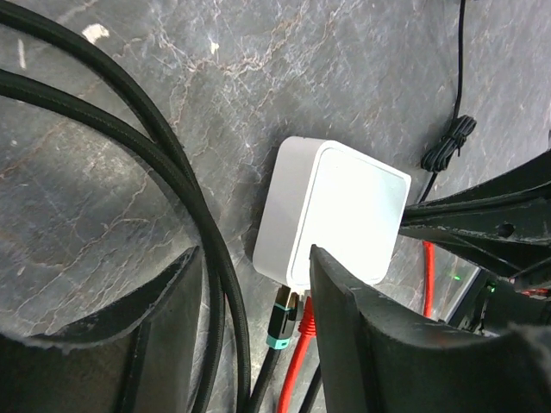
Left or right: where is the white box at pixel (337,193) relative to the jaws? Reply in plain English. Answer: It's right for the white box.
